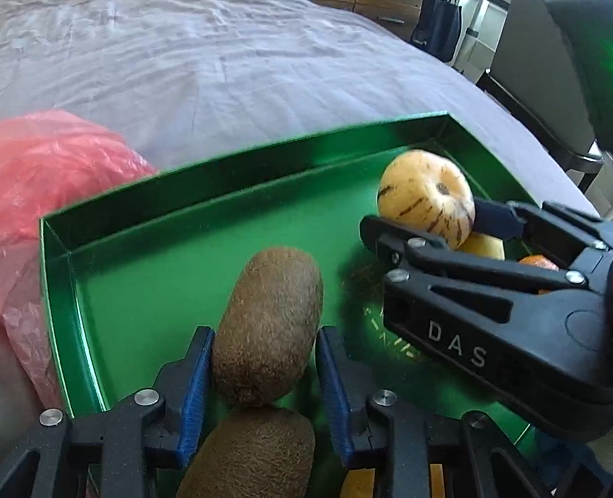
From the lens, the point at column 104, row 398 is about 4.4 inches away.
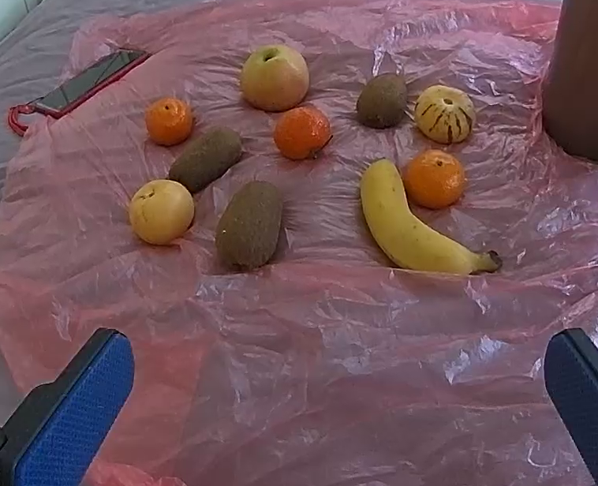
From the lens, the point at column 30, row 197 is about 15.7 inches away.
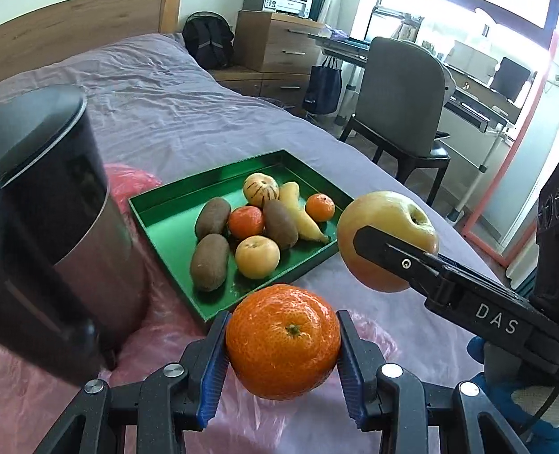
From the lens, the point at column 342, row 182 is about 20.0 inches away.
